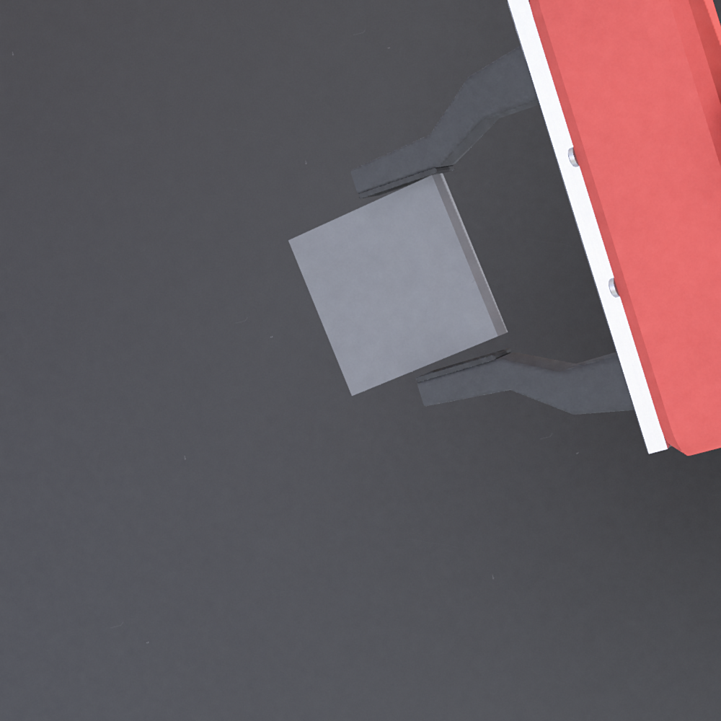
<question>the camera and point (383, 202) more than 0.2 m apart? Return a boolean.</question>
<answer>true</answer>
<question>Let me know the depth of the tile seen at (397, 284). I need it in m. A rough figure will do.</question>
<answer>Close to 0.5 m.</answer>
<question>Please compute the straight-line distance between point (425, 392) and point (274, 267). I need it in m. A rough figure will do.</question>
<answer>It's about 1.0 m.</answer>
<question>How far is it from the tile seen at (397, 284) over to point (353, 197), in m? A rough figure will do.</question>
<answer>approx 1.0 m</answer>
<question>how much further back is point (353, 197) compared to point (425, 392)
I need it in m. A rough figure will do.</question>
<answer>Point (353, 197) is 1.0 m farther back.</answer>
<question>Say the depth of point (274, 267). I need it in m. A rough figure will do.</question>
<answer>Depth: 1.5 m.</answer>
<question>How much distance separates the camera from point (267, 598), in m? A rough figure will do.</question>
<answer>Somewhere near 1.5 m.</answer>
